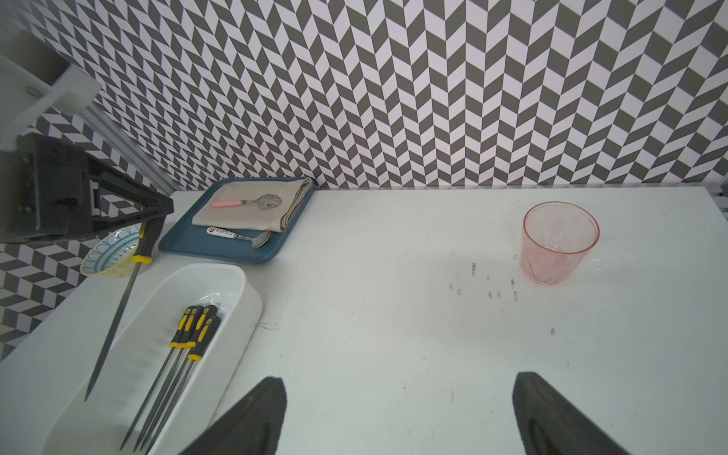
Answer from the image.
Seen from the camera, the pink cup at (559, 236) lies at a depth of 32 cm.
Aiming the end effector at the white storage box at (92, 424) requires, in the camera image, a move down.
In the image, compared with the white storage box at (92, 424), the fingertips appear higher.
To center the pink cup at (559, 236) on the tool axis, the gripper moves 22 cm to the right and 5 cm down.
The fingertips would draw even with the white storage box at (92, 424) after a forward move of 12 cm.
